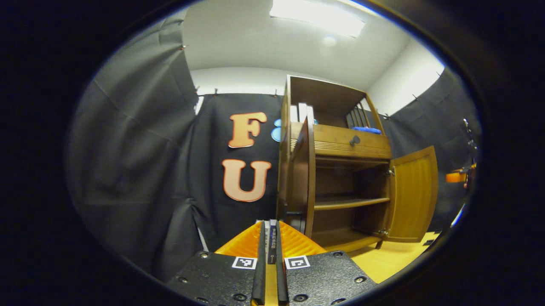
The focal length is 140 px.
* **nearer of point <182, 97> and point <319, 154>:** Point <319, 154>
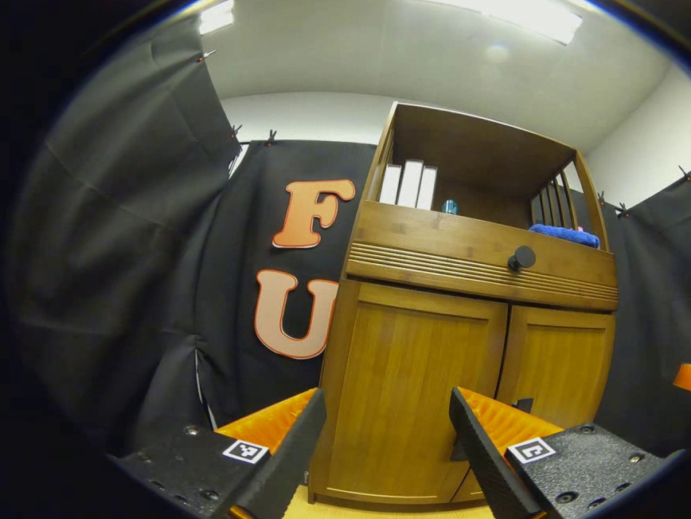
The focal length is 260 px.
* **nearer of point <568, 194> and point <290, 362>:** Point <568, 194>
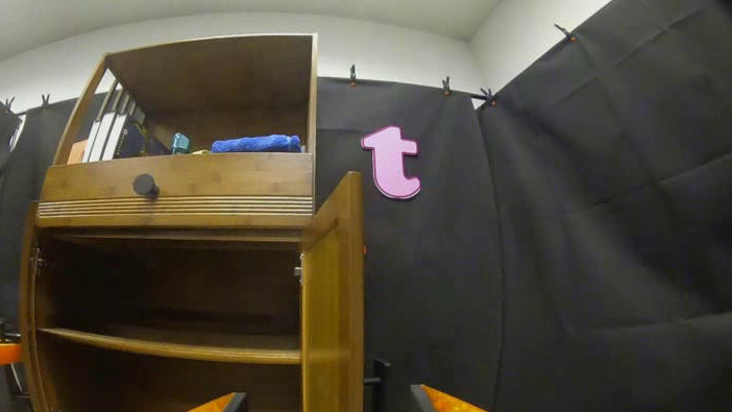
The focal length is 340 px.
* **nearer of point <190, 213> and point <321, 249>:** Point <321, 249>
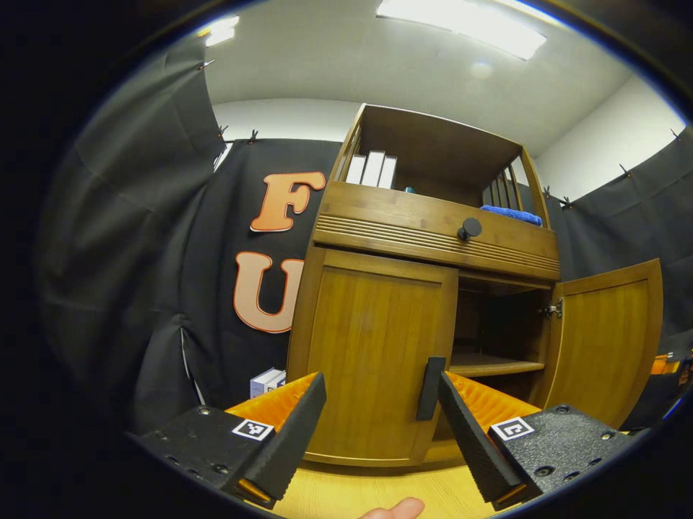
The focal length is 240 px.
* **nearer of point <325, 155> and point <376, 225>:** Point <376, 225>
